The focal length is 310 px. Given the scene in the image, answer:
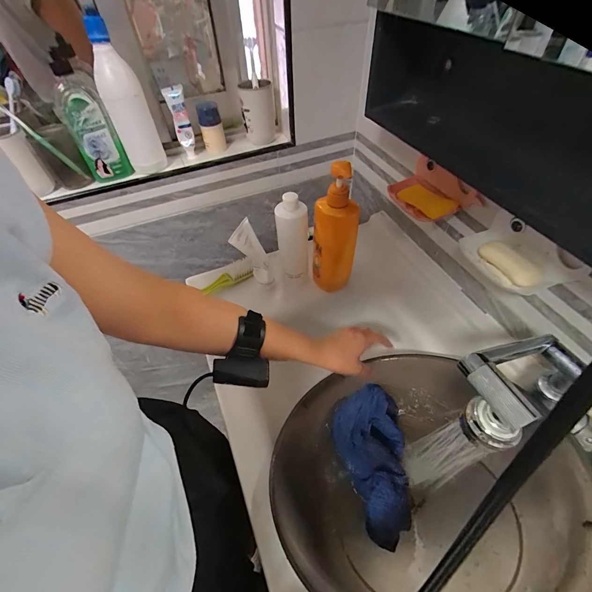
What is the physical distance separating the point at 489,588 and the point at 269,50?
100.5 centimetres

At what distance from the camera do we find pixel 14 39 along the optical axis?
3.153ft

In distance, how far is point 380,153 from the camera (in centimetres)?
80.4

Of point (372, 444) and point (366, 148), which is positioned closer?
point (372, 444)

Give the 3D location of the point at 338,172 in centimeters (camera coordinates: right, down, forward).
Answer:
(6.6, -19.1, 48.3)

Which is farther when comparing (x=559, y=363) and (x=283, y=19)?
(x=283, y=19)

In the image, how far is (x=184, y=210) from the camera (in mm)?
767

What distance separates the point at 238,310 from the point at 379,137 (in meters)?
0.60

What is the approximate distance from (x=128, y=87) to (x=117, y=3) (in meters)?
0.13

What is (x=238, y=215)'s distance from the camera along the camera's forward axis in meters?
0.85

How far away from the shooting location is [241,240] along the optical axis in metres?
0.59

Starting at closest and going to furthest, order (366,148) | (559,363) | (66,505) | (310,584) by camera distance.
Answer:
1. (66,505)
2. (310,584)
3. (559,363)
4. (366,148)

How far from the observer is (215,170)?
0.74 m

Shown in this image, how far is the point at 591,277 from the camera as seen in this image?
40.6 cm

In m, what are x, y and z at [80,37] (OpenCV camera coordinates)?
(-0.609, -0.731, 0.883)

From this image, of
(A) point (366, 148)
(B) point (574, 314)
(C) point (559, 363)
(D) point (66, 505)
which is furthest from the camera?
(A) point (366, 148)

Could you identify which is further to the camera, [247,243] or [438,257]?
[438,257]

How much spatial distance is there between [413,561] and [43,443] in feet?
1.59

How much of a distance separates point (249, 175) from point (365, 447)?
0.66m

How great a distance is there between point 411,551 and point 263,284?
50.5 centimetres

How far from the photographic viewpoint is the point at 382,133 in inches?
28.86

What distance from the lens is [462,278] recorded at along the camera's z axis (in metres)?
0.63

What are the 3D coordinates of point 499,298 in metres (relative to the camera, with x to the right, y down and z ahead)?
(0.362, 0.004, 0.556)
